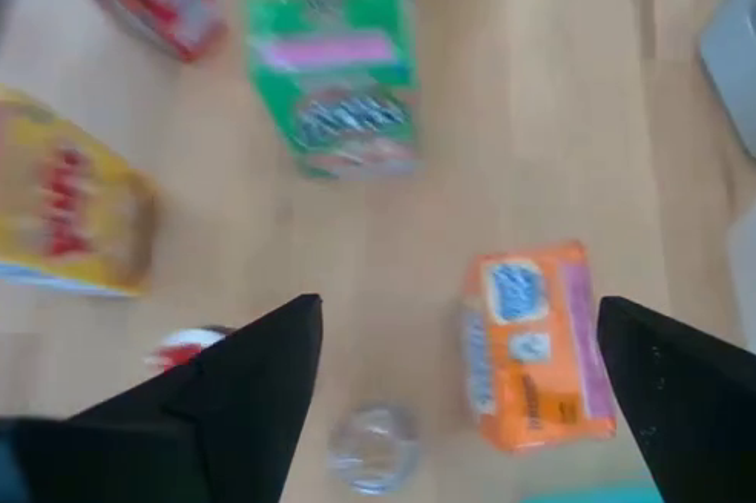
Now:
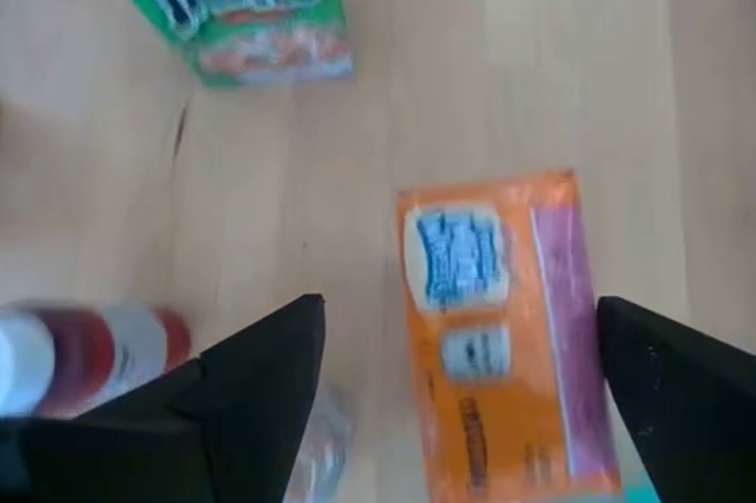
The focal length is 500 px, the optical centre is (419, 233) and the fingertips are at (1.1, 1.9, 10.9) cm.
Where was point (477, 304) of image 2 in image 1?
[530, 318]
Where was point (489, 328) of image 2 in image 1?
[537, 332]
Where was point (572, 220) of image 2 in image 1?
[583, 272]
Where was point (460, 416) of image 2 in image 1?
[522, 384]
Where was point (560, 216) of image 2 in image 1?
[577, 269]
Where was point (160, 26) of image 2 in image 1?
[293, 141]
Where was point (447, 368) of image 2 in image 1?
[512, 356]
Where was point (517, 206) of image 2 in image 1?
[551, 262]
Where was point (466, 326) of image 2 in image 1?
[523, 331]
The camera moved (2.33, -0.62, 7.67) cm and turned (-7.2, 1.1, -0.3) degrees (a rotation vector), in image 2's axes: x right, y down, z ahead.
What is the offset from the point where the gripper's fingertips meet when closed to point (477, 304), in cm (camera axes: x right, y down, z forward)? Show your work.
In image 1: (530, 318)
Lens distortion: small
Without the rotation = (530, 318) rotated by (7.2, -1.1, 0.3) degrees = (518, 255)
Parallax in y = 255 - 304 = -49 px
Pixels from centre = 255 - 233 = 22 px
Depth = (focal length * move down - pixels from centre * move ahead) / parallax = (500 * (-0.62) - 22 * 7.67) / (-49) = (-310 - 168.74) / (-49) = -478.74 / (-49) = 9.8 cm
Right of the camera = (x - centre x) * depth / focal length = (477 - 419) * 9.8 / 500 = 1.1 cm
Down from the camera = (y - centre y) * depth / focal length = (304 - 233) * 9.8 / 500 = 1.4 cm
From the fingertips = (right, down, depth) - fingertips = (1.1, 1.4, 9.8) - (1.1, 1.9, 10.9) = (0.0, -0.5, -1.1) cm
Would closing now pinch that exact spot? yes
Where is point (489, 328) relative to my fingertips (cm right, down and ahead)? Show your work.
In image 1: (537, 332)
Lens distortion: small
Without the rotation = (537, 332) rotated by (7.2, -1.1, 0.3) degrees = (525, 268)
Parallax in y = 268 - 328 = -60 px
Pixels from centre = 268 - 233 = 35 px
Depth = (focal length * move down - pixels from centre * move ahead) / parallax = (500 * (-0.62) - 35 * 7.67) / (-60) = (-310 - 268.45) / (-60) = -578.45 / (-60) = 9.6 cm
Right of the camera = (x - centre x) * depth / focal length = (489 - 419) * 9.6 / 500 = 1.3 cm
Down from the camera = (y - centre y) * depth / focal length = (328 - 233) * 9.6 / 500 = 1.8 cm
From the fingertips = (right, down, depth) - fingertips = (1.3, 1.8, 9.6) - (1.1, 1.9, 10.9) = (0.2, -0.1, -1.3) cm
Would closing now pinch that exact spot? yes
